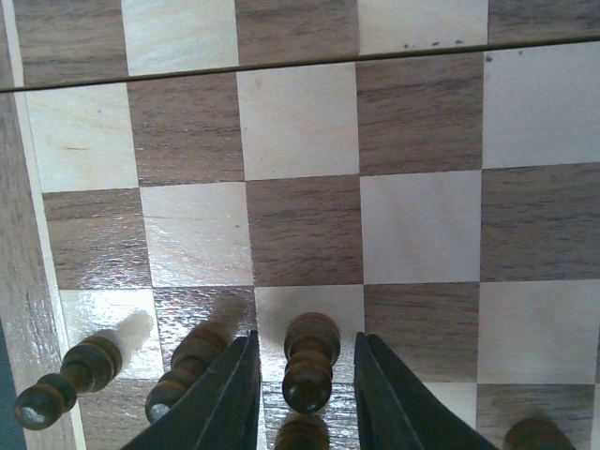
- Point <159, 296> to point <352, 395>, how far?
1: 63 millimetres 2: 92 millimetres
- 1
- What's the camera's distance to point <159, 296>?
1: 108 millimetres 2: 181 millimetres
- 1
- What's the range from the camera to point <131, 364>?
1: 322 millimetres 2: 191 millimetres 3: 113 millimetres 4: 545 millimetres
- 3
- Tell me how far into the scene point <328, 41> sits, measured from the camera.
1: 173 millimetres 2: 91 millimetres
- 2
